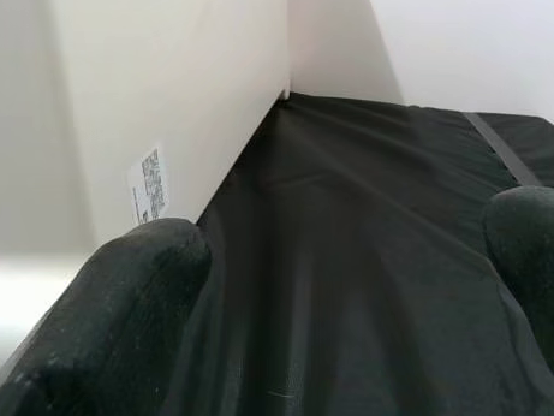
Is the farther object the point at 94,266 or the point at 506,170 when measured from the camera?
the point at 506,170

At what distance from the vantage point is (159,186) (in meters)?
0.20

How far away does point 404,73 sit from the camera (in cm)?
55.2

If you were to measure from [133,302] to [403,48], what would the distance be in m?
0.54

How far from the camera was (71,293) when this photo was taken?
0.07 metres

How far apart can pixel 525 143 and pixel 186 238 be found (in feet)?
1.55

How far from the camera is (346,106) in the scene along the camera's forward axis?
21.50 inches

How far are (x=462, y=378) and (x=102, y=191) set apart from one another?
134 millimetres

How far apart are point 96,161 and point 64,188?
0.048 ft

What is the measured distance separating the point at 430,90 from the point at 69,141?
0.50 m

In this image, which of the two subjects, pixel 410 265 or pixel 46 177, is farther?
pixel 410 265

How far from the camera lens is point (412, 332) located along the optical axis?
0.19m

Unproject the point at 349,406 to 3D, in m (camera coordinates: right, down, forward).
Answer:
(0.023, 0.062, 0.153)

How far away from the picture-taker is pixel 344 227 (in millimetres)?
267

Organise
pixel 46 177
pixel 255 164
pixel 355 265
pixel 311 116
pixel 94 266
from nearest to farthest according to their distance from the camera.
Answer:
1. pixel 94 266
2. pixel 46 177
3. pixel 355 265
4. pixel 255 164
5. pixel 311 116

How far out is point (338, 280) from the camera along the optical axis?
0.22 meters

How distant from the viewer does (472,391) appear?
16.1 centimetres

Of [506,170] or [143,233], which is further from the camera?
[506,170]

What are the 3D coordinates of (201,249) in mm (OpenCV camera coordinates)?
(-15, 8, 99)

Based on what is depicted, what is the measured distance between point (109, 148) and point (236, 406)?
90mm

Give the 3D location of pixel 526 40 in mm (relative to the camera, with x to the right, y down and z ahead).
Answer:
(279, -187, 513)

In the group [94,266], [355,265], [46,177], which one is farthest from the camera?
[355,265]

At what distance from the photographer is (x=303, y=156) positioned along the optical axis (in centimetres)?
38.9
